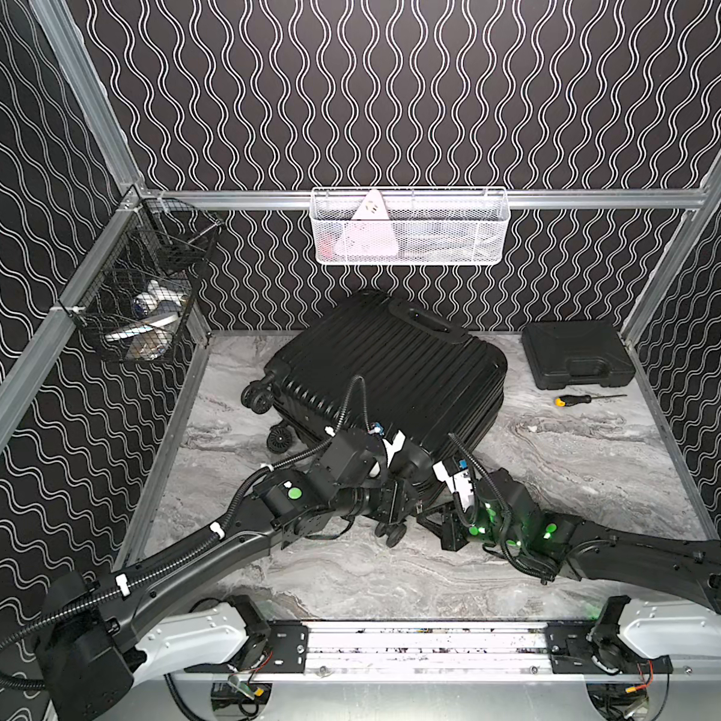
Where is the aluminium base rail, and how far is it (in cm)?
(395, 651), 76.6 cm
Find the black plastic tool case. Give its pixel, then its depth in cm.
(557, 354), 111.6 cm
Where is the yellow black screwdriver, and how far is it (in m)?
(560, 401), 1.064 m
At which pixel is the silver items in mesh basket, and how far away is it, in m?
(154, 310), 0.868 m
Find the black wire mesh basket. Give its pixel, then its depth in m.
(131, 306), 0.859 m
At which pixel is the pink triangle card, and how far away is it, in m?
(370, 232), 0.875 m
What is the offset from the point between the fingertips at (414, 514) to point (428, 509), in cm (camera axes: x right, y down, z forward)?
2.1, -1.6, -3.0
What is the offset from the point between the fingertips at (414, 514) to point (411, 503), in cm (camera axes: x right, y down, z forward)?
-0.8, -3.8, -7.2
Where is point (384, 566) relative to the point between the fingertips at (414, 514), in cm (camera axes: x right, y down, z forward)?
-5.4, 11.4, 4.8
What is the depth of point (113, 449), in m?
0.871
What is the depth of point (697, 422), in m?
0.987
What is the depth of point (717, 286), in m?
0.933
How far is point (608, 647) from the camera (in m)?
0.658
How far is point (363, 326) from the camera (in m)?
0.942
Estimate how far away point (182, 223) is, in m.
1.016
